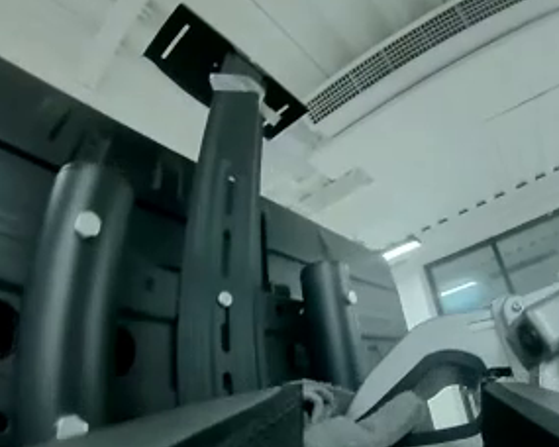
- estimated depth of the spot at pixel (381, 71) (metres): 1.266
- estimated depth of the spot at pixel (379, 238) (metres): 3.447
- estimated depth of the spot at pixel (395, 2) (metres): 1.203
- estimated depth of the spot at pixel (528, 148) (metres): 2.010
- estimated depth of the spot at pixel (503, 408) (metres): 0.054
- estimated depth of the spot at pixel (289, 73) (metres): 1.600
